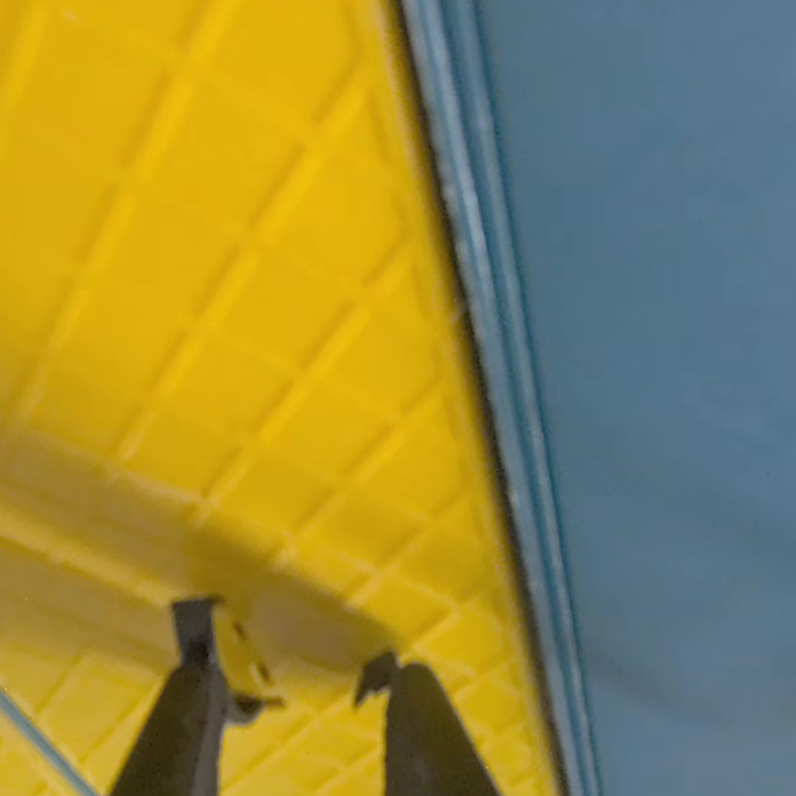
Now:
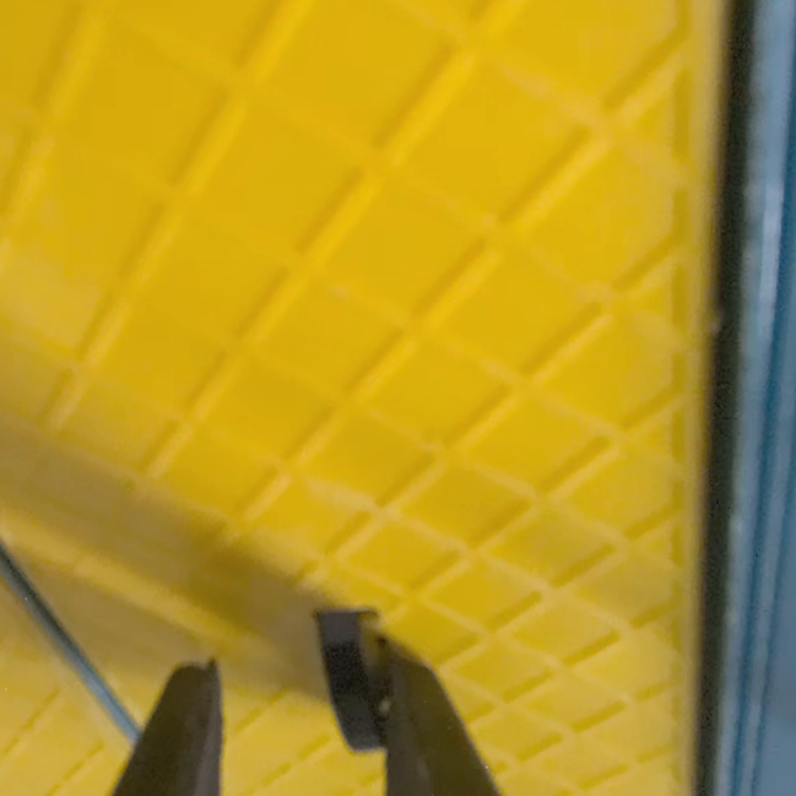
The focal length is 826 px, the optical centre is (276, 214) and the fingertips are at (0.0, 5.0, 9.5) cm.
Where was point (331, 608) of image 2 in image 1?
[183, 598]
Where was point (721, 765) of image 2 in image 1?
[563, 731]
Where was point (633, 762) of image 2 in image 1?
[490, 733]
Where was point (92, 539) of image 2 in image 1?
out of view
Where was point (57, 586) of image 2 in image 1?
out of view
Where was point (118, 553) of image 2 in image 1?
out of view
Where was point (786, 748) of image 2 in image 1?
[613, 710]
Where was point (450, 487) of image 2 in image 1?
[262, 476]
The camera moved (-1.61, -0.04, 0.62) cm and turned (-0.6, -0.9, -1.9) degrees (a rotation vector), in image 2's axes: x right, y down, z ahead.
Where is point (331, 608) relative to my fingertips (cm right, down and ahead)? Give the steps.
In image 1: (183, 598)
Lens distortion: small
With the camera's turn undone = (183, 598) rotated by (0.6, 0.9, 1.9) degrees = (184, 584)
Disparity in x = 184 - 331 = -147 px
Pixels from centre = 184 - 276 = -92 px
Depth = (focal length * move right - pixels from centre * move ahead) / disparity = (826 * (-1.61) - (-92) * 0.62) / (-147) = (-1329.86 - (-57.04)) / (-147) = -1272.82 / (-147) = 8.7 cm
Right of the camera ≈ 0.6 cm
Down from the camera ≈ 3.8 cm
From the fingertips = (right, down, depth) - fingertips = (0.6, 3.8, 8.7) - (0.0, 5.0, 9.5) = (0.6, -1.2, -0.8) cm
Is that point where the fingertips would close? maybe
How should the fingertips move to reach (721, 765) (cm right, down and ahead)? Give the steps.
In image 1: (563, 731)
Lens distortion: small
With the camera's turn undone = (563, 731) rotated by (0.6, 0.9, 1.9) degrees = (559, 731)
Disparity in x = 559 - 721 = -162 px
Pixels from centre = 559 - 276 = 283 px
Depth = (focal length * move right - pixels from centre * move ahead) / disparity = (826 * (-1.61) - 283 * 0.62) / (-162) = (-1329.86 - 175.46) / (-162) = -1505.32 / (-162) = 9.3 cm
Right of the camera ≈ 5.0 cm
Down from the camera ≈ 5.8 cm
From the fingertips = (right, down, depth) - fingertips = (5.0, 5.8, 9.3) - (0.0, 5.0, 9.5) = (5.0, 0.8, -0.2) cm
Is that point where the fingertips would close? maybe
